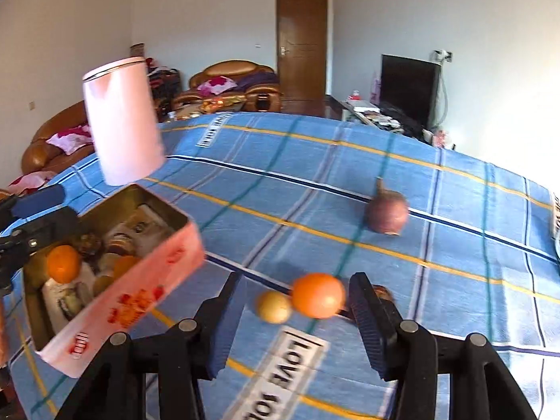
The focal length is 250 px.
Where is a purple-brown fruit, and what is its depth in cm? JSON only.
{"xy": [386, 214], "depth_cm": 23.9}
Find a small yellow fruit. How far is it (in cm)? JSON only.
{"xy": [274, 307], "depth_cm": 16.9}
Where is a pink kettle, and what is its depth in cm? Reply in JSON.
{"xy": [123, 137], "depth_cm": 32.2}
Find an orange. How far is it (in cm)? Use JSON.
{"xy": [318, 296], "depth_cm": 16.9}
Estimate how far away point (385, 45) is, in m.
1.852
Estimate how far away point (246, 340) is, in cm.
16.4
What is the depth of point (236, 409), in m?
0.120
